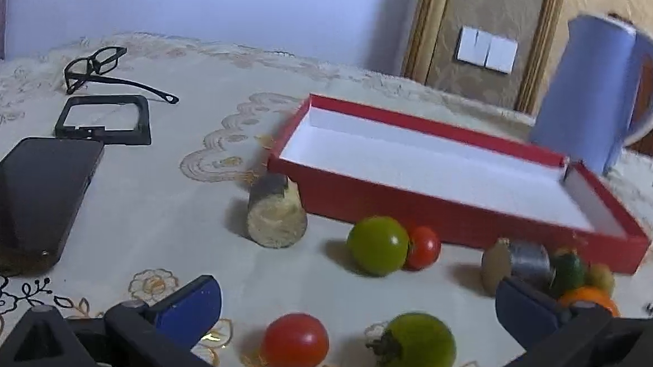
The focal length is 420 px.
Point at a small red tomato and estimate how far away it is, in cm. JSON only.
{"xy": [425, 244], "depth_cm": 24.6}
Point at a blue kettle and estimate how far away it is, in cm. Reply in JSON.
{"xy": [583, 117], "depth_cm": 54.4}
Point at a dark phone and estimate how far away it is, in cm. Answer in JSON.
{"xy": [14, 224], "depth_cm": 16.7}
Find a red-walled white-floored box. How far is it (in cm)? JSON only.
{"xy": [357, 160], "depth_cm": 38.3}
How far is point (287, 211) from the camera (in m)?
0.230
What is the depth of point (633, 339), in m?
0.072
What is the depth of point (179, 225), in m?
0.233
